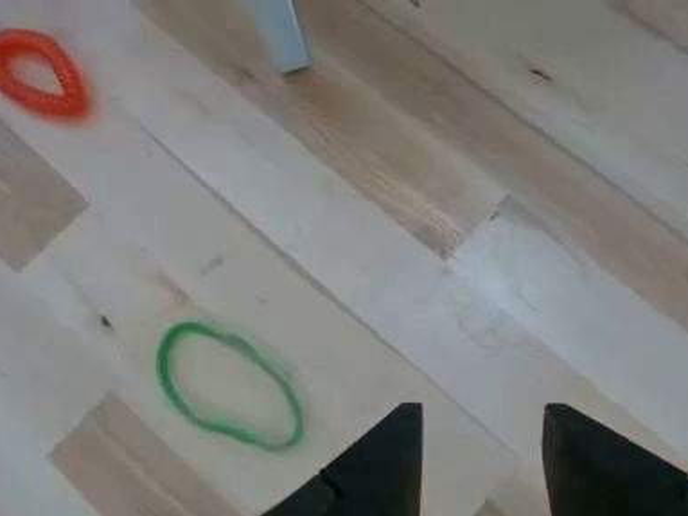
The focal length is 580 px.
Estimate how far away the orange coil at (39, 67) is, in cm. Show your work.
True size: about 3.6 cm
Opposite edges: (18, 103), (55, 41)
Apparent size = sqrt((55 - 18)^2 + (103 - 41)^2) = 72 px
Distance from the camera = focal length * true size / apparent size = 580 * 3.6 / 72 = 29.0 cm
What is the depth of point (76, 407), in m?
0.25
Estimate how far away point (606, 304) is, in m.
0.26
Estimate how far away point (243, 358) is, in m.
0.26
